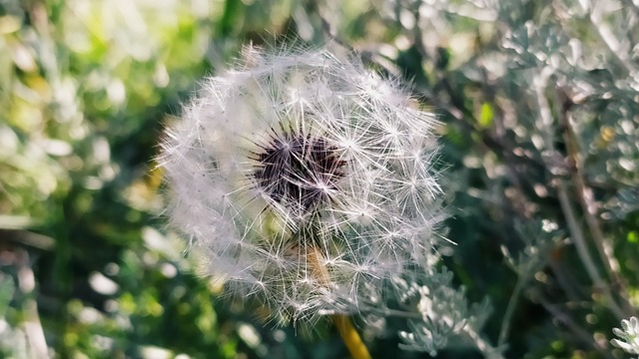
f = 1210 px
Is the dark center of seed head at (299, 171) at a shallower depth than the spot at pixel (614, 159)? yes
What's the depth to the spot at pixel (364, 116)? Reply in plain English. I'd say 7.3 in.
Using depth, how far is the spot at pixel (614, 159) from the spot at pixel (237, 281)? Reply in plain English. My estimate is 3.2 in.
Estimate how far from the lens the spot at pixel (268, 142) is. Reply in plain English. Depth: 7.3 in.
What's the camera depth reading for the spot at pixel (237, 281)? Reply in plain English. Roughly 7.3 in.
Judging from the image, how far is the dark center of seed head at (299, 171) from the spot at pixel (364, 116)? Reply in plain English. Around 0.6 in, point to point.
